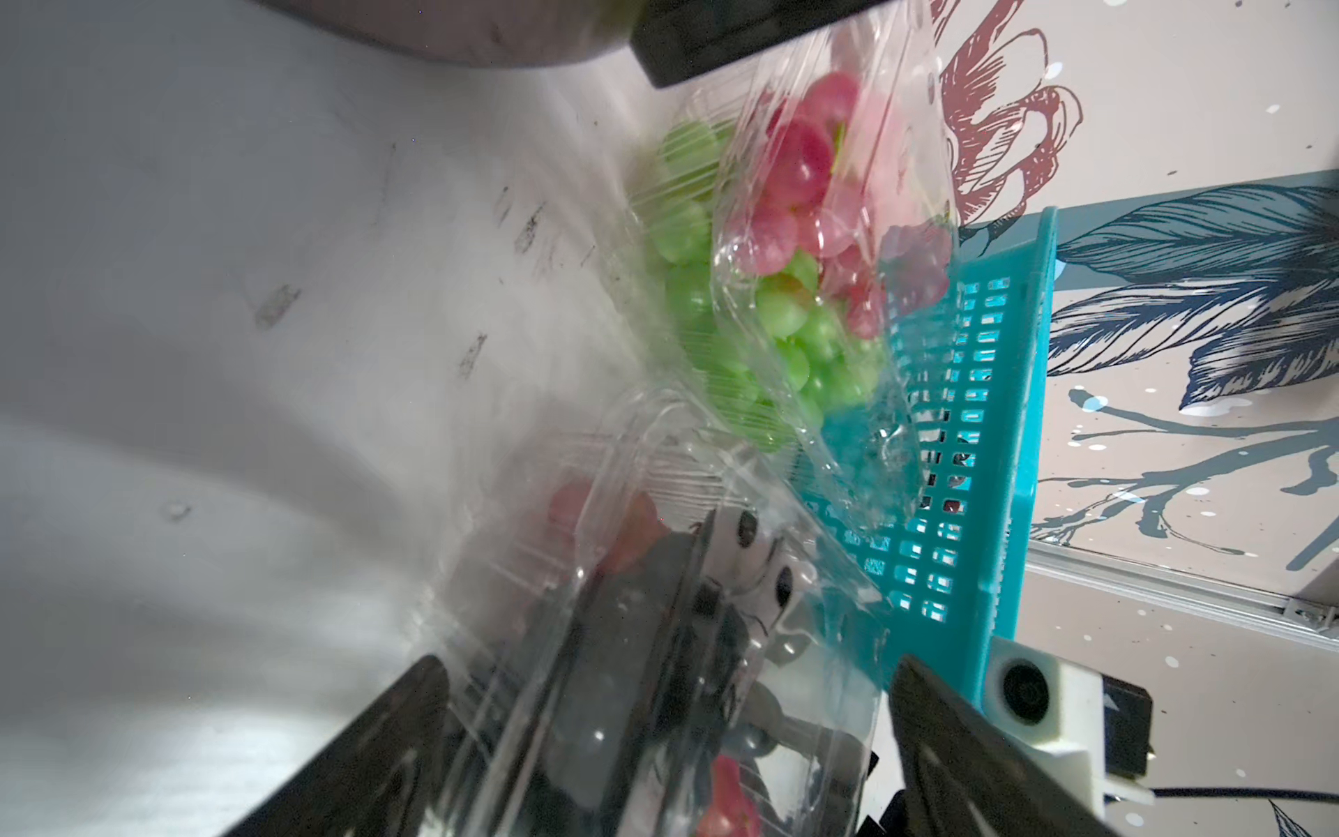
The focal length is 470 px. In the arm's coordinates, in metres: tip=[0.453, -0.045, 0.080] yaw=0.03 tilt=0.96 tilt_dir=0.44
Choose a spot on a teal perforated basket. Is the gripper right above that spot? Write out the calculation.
Teal perforated basket: pixel (946, 562)
Where the gripper would land: (495, 582)
Error right in the picture: about 0.139 m
Error up in the picture: about -0.019 m, ignoring height (the point only appears above the landing spot because of the viewpoint)
Picture right, in the arm's axes = (cos(yaw), sin(yaw)) = (cos(0.03), sin(0.03)) = (1.000, 0.030)
Picture up, in the arm's axes = (-sin(yaw), cos(yaw)) = (-0.030, 1.000)
Move = error right * picture right + error up * picture up = 0.139 * (1.000, 0.030) + (-0.019) * (-0.030, 1.000) = (0.140, -0.015) m
New position = tip + move = (0.453, -0.045) + (0.140, -0.015) = (0.593, -0.060) m
Distance to move = sqrt(0.140^2 + (-0.015)^2) = 0.141 m
Lined up (within 0.02 m)? 0.141 >= 0.02, so no
